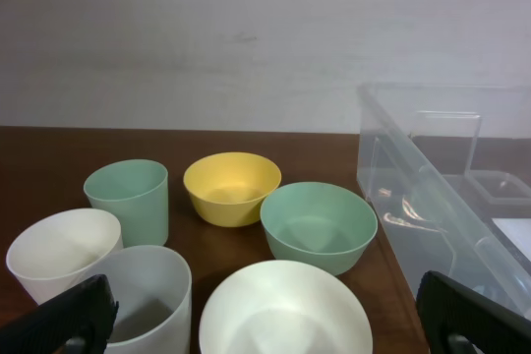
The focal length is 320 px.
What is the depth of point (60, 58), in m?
0.567
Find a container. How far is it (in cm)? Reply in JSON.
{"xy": [320, 221], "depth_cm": 38.8}
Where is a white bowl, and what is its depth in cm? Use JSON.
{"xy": [282, 310], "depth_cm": 27.4}
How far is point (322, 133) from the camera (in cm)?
62.8
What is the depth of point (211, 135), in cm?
61.2
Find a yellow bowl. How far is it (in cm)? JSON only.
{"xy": [232, 178], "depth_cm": 44.7}
